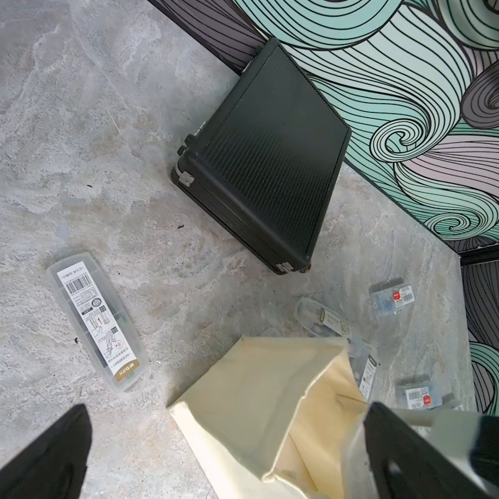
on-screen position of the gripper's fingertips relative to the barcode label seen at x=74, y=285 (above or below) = Below.
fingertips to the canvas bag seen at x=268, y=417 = 31 mm to the right, 115 mm down and 77 mm forward.
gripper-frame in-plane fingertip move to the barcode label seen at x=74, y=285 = 146 mm to the left and 61 mm down.
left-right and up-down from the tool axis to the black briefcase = 38 mm to the right and 12 mm up.
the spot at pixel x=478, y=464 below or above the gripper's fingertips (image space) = Below.
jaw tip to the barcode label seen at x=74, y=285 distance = 229 mm.
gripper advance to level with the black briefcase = 313 mm.
